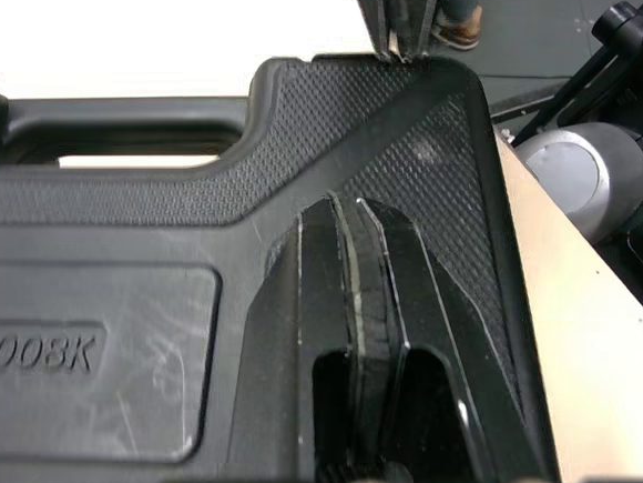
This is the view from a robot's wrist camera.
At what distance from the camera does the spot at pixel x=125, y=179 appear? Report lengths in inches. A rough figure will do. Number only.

5

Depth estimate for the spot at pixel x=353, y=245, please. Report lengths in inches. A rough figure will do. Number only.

3

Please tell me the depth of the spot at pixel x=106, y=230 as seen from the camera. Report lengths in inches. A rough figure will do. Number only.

4

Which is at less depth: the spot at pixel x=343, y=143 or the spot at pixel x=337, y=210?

spot at pixel x=337, y=210

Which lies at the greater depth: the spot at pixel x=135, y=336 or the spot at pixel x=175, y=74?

spot at pixel x=175, y=74

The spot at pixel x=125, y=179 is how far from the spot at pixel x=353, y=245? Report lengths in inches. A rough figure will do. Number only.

3

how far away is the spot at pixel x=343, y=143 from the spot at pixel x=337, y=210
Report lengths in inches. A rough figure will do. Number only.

2

